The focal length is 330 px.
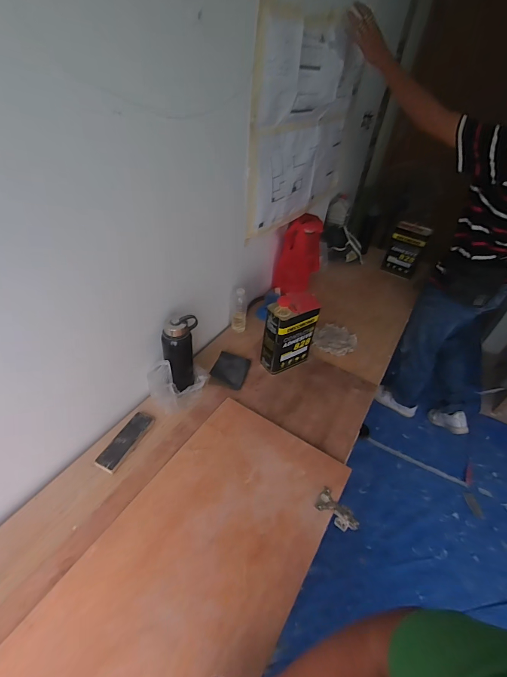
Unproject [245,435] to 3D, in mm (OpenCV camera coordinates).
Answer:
(-22, 271, 912)

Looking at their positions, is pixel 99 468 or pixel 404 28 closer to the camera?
pixel 99 468

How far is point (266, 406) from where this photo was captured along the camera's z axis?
102.5 cm

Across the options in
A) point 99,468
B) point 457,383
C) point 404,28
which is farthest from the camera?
point 404,28

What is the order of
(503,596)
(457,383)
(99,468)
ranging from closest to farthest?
(99,468) < (503,596) < (457,383)

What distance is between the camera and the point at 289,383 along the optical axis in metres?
1.104

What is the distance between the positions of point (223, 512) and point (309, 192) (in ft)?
3.854

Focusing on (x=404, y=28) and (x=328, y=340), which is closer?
(x=328, y=340)

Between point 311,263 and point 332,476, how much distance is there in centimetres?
93.5

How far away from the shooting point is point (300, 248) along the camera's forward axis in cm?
129.7

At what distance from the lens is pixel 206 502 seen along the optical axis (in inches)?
30.30

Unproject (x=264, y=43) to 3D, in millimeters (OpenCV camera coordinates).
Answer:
(29, -749, 832)

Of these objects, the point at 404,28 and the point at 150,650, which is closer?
the point at 150,650

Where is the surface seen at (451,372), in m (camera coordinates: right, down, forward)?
(0.916, 0.158, 1.514)

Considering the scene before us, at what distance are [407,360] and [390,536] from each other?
77.6cm

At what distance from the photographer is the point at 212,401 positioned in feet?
3.307

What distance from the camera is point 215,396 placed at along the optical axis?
40.21 inches

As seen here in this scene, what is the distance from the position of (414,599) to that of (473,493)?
0.553 metres

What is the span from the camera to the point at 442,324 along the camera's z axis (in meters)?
1.365

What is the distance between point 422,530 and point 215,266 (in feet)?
4.468

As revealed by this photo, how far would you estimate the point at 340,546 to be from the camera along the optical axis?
4.365 feet

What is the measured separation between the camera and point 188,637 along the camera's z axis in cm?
60.2

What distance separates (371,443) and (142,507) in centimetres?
123.5
